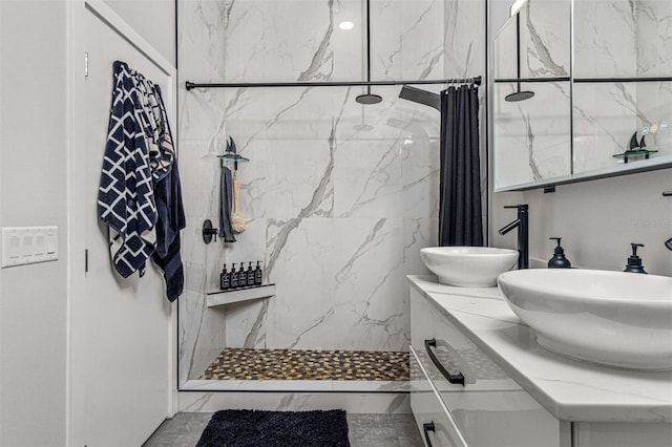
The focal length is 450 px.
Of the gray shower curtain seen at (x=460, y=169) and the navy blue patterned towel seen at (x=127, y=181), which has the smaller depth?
In this photo, of the gray shower curtain seen at (x=460, y=169) and the navy blue patterned towel seen at (x=127, y=181), the one closer to the camera is the navy blue patterned towel.

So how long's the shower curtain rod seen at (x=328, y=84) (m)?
At its longest, the shower curtain rod seen at (x=328, y=84) measures roughly 1.57m.

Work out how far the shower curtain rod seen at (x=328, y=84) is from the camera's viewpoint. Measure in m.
In this image, the depth of the shower curtain rod seen at (x=328, y=84) is roughly 2.54m.

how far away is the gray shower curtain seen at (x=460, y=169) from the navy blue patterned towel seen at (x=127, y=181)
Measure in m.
Measured in 3D, the distance from the navy blue patterned towel seen at (x=127, y=181) to the gray shower curtain seen at (x=460, y=169) is 1.59m.

